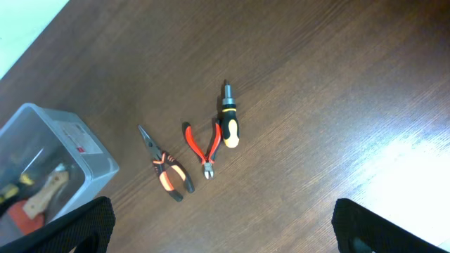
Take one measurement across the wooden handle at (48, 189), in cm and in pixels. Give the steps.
Real size ≈ 12.4 cm
Endpoints: (27, 215), (65, 171)
Size in the image = √((65 - 27)² + (215 - 171)²) = 58 px
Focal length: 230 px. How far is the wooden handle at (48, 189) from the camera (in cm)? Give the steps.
Depth = focal length · real size / size in the image = 230 · 12.4 / 58 = 49.2 cm
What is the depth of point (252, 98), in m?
0.414
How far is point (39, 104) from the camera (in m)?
0.505
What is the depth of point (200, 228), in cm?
43.1
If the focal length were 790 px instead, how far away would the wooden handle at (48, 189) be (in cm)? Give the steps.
Depth = focal length · real size / size in the image = 790 · 12.4 / 58 = 168.9 cm
